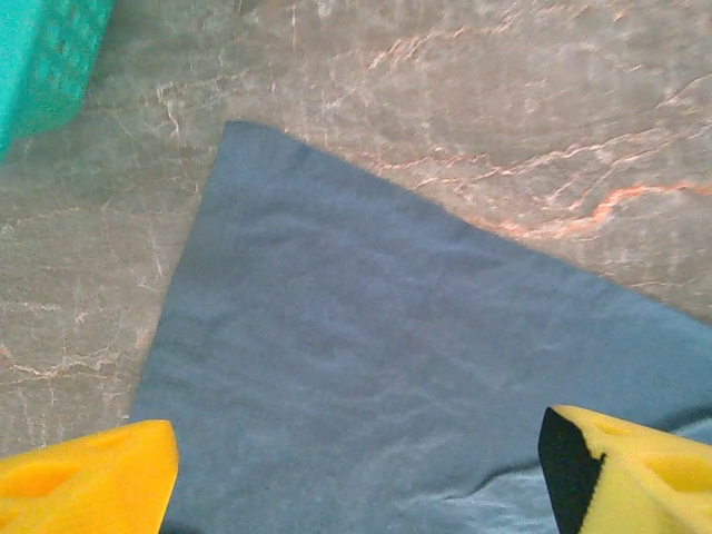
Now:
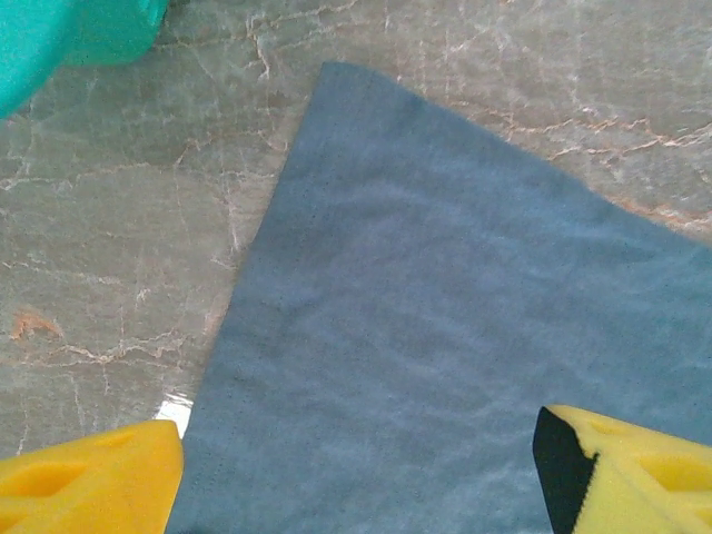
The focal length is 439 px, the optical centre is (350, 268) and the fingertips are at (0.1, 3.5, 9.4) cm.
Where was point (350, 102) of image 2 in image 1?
[250, 152]
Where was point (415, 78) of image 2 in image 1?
[299, 129]
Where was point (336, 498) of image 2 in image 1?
[261, 479]
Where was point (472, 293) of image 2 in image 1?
[361, 300]
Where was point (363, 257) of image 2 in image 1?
[269, 275]
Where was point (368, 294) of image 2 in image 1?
[276, 305]
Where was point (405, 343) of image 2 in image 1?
[310, 344]
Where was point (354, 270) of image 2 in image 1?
[263, 287]
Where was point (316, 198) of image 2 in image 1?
[227, 230]
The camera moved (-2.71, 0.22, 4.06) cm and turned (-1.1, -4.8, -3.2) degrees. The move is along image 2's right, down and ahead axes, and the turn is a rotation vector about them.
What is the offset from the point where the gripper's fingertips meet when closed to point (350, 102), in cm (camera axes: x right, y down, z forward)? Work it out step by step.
Match in image 1: (250, 152)
Lens distortion: small
Corrected for the turn = (250, 152) rotated by (1.1, 4.8, 3.2) degrees = (294, 140)
Disparity in x = 294 - 350 = -56 px
Pixels from centre = 294 - 350 = -56 px
Depth = (focal length * move right - pixels from centre * move ahead) / disparity = (439 * (-2.71) - (-56) * 4.06) / (-56) = (-1189.69 - (-227.36)) / (-56) = -962.33 / (-56) = 17.2 cm
Right of the camera = (x - centre x) * depth / focal length = (350 - 350) * 17.2 / 439 = 0.0 cm
Down from the camera = (y - centre y) * depth / focal length = (102 - 268) * 17.2 / 439 = -6.5 cm
Offset = (right, down, depth) - fingertips = (0.0, -6.5, 17.2) - (0.1, 3.5, 9.4) = (-0.1, -10.0, 7.8) cm
Would the fingertips close on that exact spot? no
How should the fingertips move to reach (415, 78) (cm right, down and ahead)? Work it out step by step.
Match in image 1: (299, 129)
Lens distortion: small
Corrected for the turn = (299, 129) rotated by (1.1, 4.8, 3.2) degrees = (344, 119)
Disparity in x = 344 - 415 = -71 px
Pixels from centre = 344 - 350 = -6 px
Depth = (focal length * move right - pixels from centre * move ahead) / disparity = (439 * (-2.71) - (-6) * 4.06) / (-71) = (-1189.69 - (-24.36)) / (-71) = -1165.33 / (-71) = 16.4 cm
Right of the camera = (x - centre x) * depth / focal length = (415 - 350) * 16.4 / 439 = 2.4 cm
Down from the camera = (y - centre y) * depth / focal length = (78 - 268) * 16.4 / 439 = -7.1 cm
Offset = (right, down, depth) - fingertips = (2.4, -7.1, 16.4) - (0.1, 3.5, 9.4) = (2.3, -10.6, 7.0) cm
Would the fingertips close on that exact spot? no
